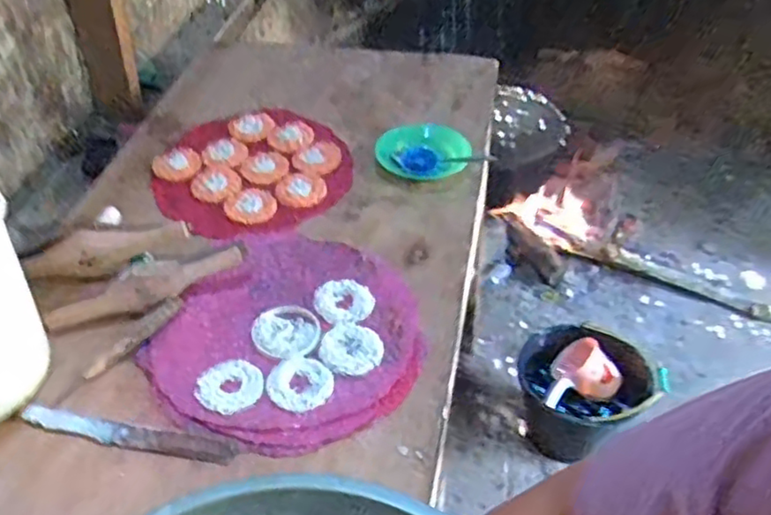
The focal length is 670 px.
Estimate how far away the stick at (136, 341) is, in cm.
89.2
